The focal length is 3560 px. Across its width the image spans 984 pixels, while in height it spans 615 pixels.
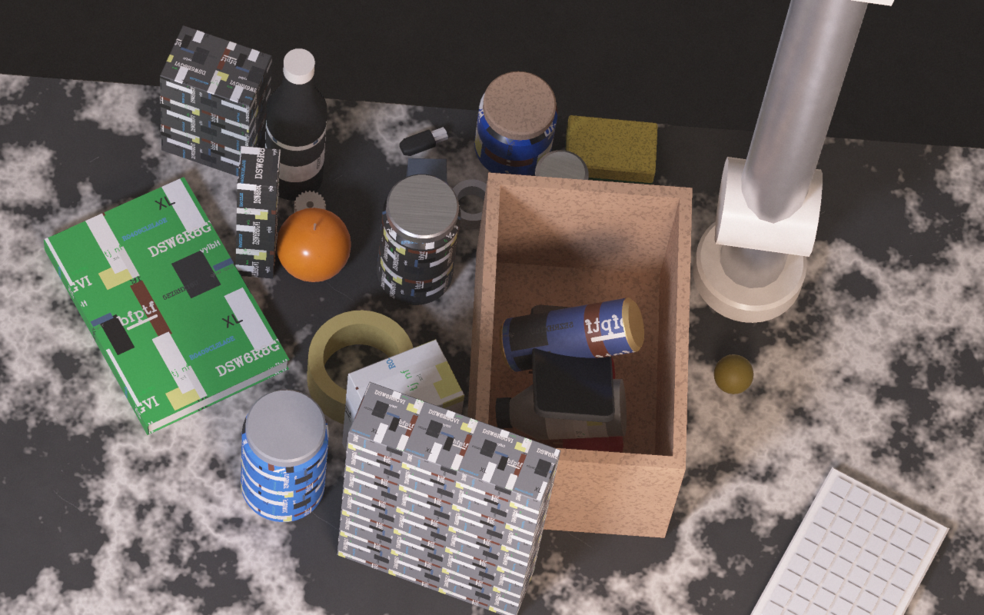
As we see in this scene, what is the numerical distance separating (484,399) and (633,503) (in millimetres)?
186

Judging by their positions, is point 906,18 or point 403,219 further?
point 906,18

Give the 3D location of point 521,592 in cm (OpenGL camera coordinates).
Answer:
(2.8, -27.1, -339.1)

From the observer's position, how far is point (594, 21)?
15.076ft

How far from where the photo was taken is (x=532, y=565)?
11.191 feet

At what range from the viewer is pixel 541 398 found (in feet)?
11.14

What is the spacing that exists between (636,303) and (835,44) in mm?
520

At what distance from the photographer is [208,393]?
350.6 cm

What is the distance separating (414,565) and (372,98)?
1.22 meters

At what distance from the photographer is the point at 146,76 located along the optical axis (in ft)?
14.80

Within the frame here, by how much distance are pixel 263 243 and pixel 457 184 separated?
23.0cm

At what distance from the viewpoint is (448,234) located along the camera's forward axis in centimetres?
347.8

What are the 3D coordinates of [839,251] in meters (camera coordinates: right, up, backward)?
(0.356, 0.057, -3.653)

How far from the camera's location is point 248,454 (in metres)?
3.37

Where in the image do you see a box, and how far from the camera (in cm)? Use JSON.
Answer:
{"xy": [257, 211], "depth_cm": 346.2}

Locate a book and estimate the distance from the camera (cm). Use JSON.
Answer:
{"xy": [166, 305], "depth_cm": 354.5}

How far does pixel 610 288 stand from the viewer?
361.2 centimetres

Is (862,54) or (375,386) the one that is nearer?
(375,386)

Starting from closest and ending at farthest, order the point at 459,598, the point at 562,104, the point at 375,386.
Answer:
the point at 375,386, the point at 459,598, the point at 562,104
